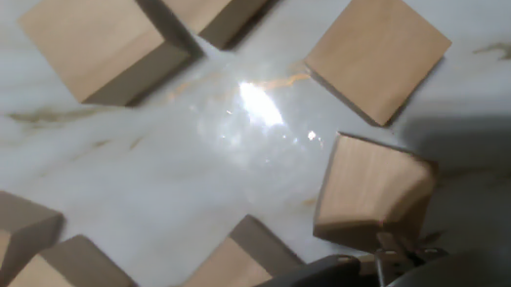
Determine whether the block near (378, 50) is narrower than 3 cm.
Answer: No
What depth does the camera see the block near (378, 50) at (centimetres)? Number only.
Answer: 24.4
